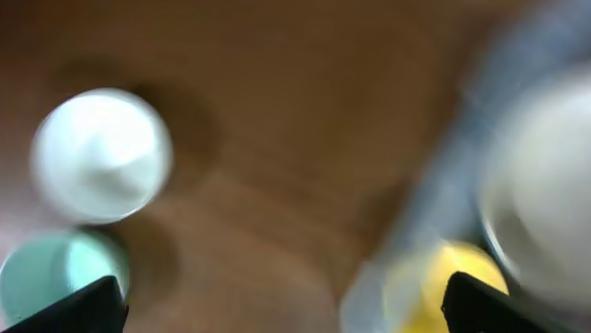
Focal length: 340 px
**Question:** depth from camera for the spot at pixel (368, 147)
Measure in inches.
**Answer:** 14.4

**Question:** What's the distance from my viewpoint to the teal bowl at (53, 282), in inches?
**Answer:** 14.1

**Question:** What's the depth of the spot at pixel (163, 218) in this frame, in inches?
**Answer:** 14.2

